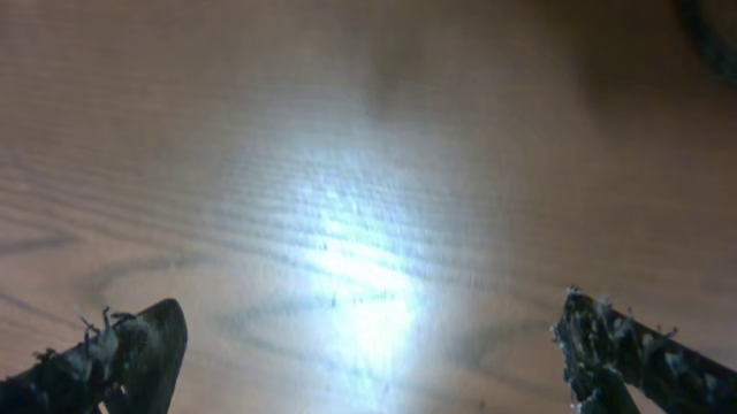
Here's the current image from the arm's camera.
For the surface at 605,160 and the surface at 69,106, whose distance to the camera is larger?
The surface at 69,106
